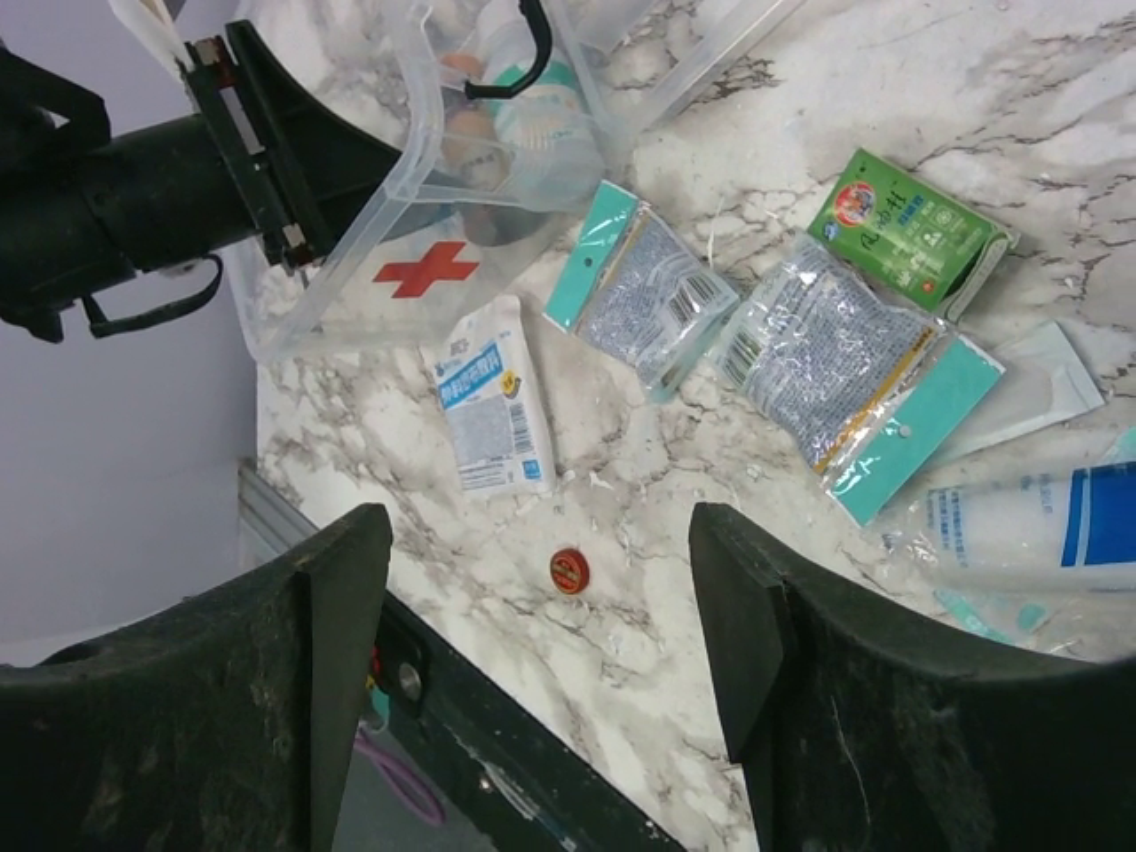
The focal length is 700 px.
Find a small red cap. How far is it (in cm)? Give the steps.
Position in the image: (570, 567)
Edges: (569, 549), (569, 593)
Size in the image = 593 - 549 = 44 px
Actual size ≈ 2.6 cm
Distance from the camera = focal length · actual size / size in the image = 700 · 2.6 / 44 = 41.4 cm
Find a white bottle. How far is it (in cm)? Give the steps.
Position in the image: (1051, 531)
Edges: (1009, 483), (1009, 590)
Size in the image = 590 - 483 = 107 px
Actual size ≈ 3.2 cm
Distance from the camera = focal length · actual size / size in the image = 700 · 3.2 / 107 = 20.9 cm
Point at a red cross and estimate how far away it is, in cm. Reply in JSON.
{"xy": [435, 267], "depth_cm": 36.8}
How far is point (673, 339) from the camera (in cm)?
31.5
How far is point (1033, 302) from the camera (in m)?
0.228
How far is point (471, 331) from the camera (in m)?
0.421
